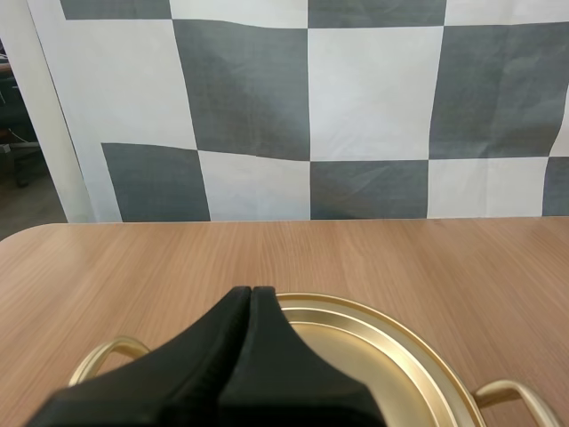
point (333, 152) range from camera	453 millimeters
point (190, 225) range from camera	459 millimeters
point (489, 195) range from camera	469 millimeters
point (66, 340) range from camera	295 millimeters
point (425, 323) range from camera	303 millimeters
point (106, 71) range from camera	445 millimeters
